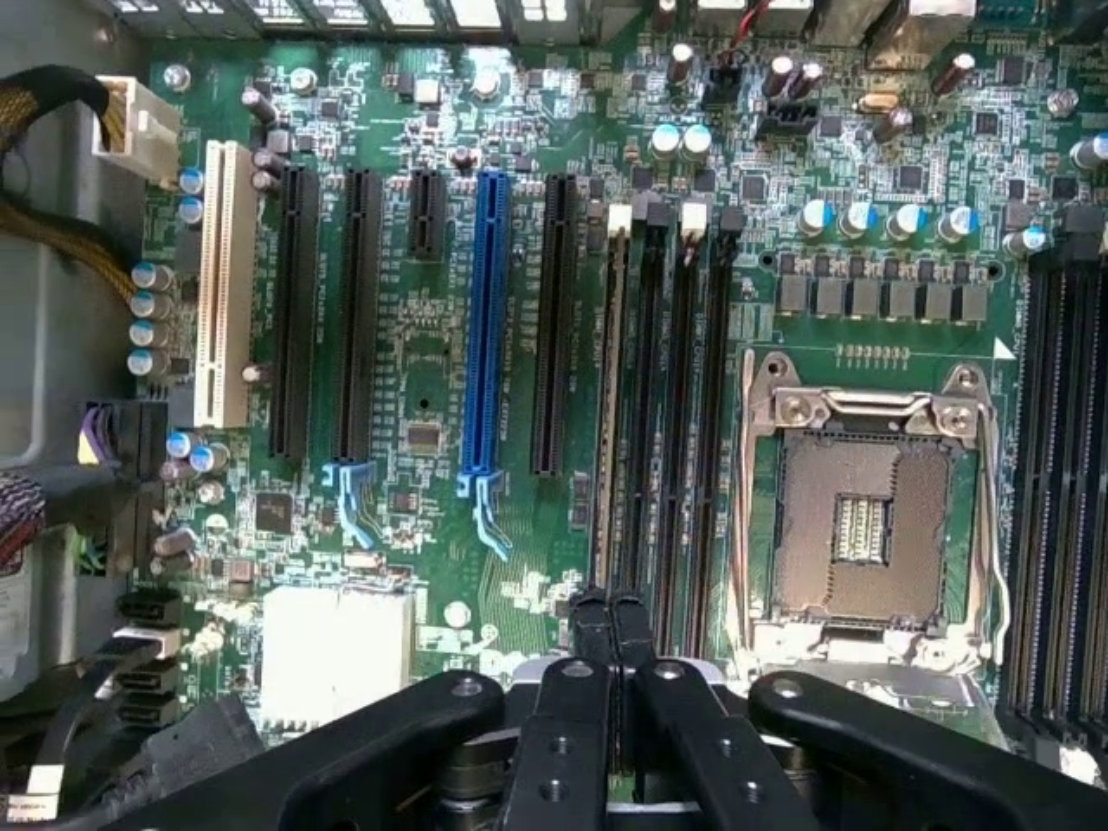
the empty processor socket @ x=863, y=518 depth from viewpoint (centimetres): 20
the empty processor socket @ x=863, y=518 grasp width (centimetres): 5
